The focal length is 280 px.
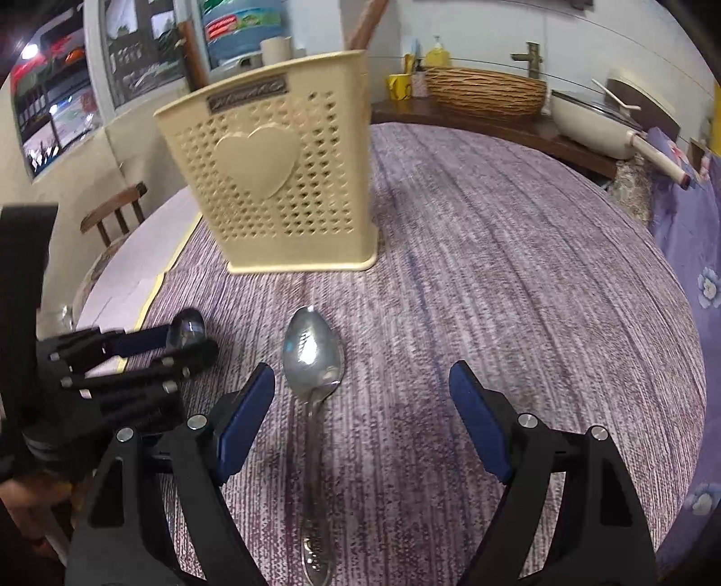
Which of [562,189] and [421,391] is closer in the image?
[421,391]

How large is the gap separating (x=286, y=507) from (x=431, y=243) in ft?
0.72

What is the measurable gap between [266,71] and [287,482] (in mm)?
214

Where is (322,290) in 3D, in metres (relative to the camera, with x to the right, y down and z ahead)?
(-0.028, -0.001, 0.204)

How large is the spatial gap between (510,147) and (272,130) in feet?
1.50

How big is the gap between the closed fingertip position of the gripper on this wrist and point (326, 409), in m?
0.04

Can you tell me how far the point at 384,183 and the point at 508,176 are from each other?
176 millimetres

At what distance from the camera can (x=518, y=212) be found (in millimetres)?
254

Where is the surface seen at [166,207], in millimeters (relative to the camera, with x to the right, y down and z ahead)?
(-330, -143, 371)

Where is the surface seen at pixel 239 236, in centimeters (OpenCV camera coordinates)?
(-9.5, -4.3, 20.1)

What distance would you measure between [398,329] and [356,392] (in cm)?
4.9

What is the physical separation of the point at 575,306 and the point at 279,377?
218mm

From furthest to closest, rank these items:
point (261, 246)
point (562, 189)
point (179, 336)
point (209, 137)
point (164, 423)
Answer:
point (562, 189) > point (261, 246) > point (179, 336) > point (209, 137) > point (164, 423)

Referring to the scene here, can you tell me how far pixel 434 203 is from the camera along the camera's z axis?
0.899 feet

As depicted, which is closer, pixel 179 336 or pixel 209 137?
pixel 209 137

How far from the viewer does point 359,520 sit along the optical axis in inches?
3.87

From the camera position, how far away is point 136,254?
0.28 m

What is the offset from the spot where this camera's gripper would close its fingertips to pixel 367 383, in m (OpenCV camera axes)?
(0.003, 0.015, 0.022)

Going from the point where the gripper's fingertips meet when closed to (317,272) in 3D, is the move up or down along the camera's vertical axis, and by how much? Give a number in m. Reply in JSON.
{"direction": "up", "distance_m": 0.051}

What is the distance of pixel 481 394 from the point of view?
8.6 cm

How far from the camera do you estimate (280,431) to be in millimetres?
134

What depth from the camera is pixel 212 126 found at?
13.0 cm

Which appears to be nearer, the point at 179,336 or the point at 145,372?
the point at 145,372

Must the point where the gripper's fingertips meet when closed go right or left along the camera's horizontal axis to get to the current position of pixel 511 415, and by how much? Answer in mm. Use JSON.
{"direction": "right", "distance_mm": 48}

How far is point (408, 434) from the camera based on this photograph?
12.8cm

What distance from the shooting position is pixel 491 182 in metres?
0.30

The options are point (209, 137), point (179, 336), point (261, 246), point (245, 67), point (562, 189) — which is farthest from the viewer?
point (245, 67)
